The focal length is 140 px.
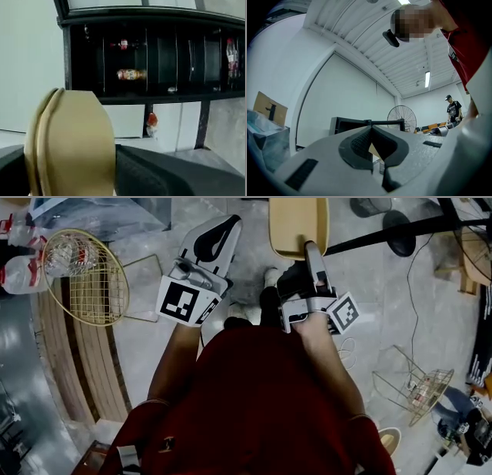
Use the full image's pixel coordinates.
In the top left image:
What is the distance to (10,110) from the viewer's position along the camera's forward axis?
1134mm

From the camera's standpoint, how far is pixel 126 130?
1342mm

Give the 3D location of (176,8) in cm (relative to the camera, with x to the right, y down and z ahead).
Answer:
(25.7, -36.9, 54.6)

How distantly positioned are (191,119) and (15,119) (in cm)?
171.4

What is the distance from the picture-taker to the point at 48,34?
1076 millimetres

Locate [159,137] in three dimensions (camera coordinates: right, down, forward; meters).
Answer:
(0.356, 0.364, 1.346)

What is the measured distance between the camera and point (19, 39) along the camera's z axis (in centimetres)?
102.4

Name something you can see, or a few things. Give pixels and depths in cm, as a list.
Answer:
- open mini fridge (159, 64): 100.0 cm

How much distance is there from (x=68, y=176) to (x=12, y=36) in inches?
61.31

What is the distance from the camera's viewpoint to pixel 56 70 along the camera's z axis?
45.36 inches

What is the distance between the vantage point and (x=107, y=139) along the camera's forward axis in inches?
3.34

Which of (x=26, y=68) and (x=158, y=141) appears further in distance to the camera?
(x=158, y=141)

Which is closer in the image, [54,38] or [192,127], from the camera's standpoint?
[54,38]

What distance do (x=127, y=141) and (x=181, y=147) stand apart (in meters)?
0.501

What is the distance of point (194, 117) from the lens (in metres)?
1.270

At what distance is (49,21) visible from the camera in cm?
105.4

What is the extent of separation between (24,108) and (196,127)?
166.8cm

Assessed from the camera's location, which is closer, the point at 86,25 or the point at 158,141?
the point at 86,25
